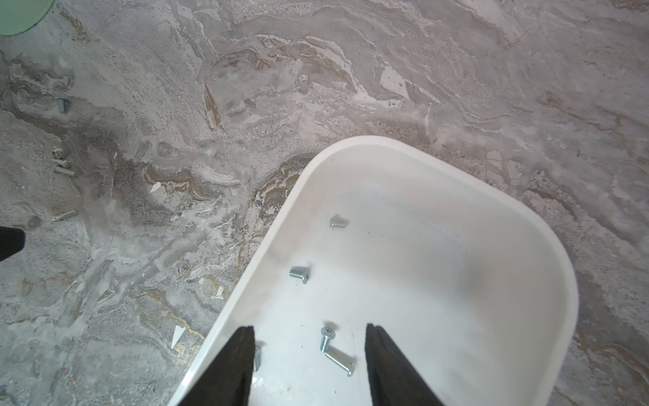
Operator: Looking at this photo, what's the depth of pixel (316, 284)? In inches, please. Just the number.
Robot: 8.1
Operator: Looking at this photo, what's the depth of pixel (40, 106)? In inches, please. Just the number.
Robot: 10.5
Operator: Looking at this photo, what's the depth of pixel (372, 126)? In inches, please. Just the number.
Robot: 9.2
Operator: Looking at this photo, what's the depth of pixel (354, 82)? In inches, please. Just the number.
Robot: 9.6
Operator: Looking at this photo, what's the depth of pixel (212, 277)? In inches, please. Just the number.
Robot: 8.5
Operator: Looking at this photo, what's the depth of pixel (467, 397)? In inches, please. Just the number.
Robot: 7.3
